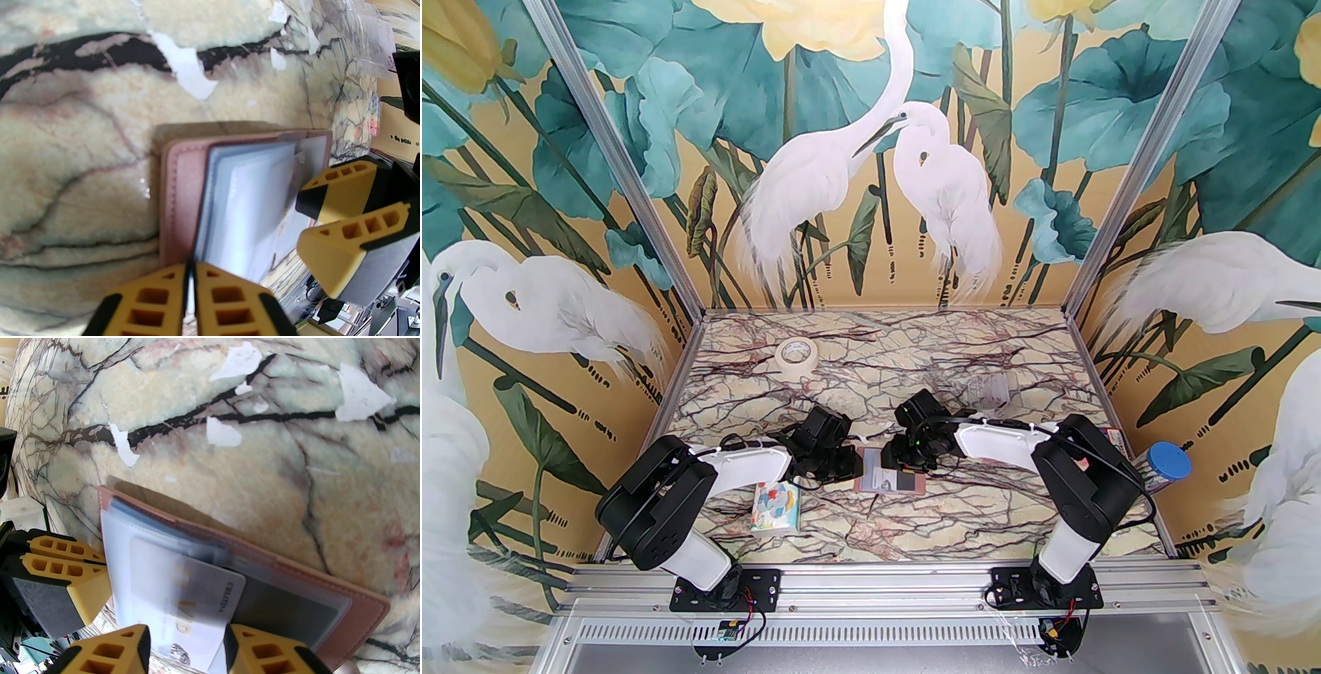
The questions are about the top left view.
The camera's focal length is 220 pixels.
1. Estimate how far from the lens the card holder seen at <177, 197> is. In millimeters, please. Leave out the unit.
74
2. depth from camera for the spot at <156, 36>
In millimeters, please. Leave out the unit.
60
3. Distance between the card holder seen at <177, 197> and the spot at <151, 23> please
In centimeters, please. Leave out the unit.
5.8
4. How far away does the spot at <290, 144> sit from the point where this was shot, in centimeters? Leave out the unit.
10.3
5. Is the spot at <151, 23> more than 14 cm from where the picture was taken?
nope
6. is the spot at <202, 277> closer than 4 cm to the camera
nope
